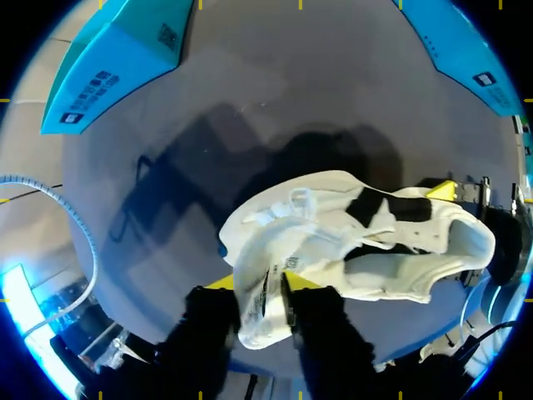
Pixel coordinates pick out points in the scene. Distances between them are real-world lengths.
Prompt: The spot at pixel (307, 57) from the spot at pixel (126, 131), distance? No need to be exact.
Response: About 290 millimeters.

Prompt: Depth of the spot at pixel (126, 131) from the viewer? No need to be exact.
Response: About 204 millimeters.

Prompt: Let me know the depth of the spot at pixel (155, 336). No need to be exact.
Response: About 314 millimeters.

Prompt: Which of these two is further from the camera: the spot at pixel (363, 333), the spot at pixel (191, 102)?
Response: The spot at pixel (363, 333).

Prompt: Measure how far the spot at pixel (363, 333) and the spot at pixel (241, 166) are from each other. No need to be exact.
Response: About 340 millimeters.

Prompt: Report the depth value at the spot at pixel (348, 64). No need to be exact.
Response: About 146 millimeters.

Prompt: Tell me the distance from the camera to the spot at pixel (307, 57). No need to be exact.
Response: About 152 millimeters.

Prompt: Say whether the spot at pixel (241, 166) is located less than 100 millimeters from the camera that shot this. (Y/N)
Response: N.

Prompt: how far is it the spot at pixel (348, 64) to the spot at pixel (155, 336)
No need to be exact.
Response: About 693 millimeters.

